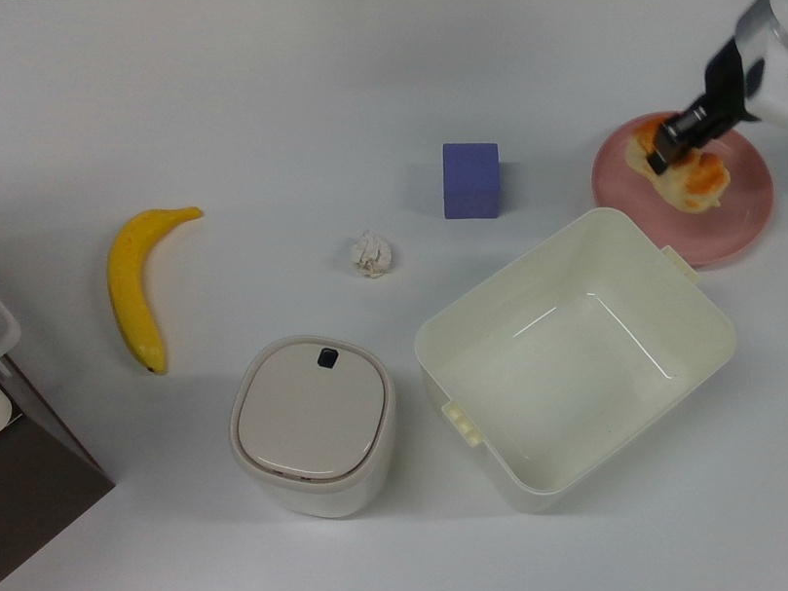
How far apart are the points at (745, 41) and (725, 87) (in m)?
0.05
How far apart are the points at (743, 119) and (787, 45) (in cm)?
9.4
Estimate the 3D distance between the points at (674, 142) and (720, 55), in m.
0.08
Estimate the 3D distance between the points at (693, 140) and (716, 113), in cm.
5.2
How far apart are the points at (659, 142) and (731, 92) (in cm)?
10.0
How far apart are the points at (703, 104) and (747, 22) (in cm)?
8.6
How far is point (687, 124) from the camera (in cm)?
78.4
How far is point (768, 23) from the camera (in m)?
0.69
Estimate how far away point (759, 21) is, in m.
0.69
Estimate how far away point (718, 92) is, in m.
0.76
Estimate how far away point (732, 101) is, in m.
0.75
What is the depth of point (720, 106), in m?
0.76
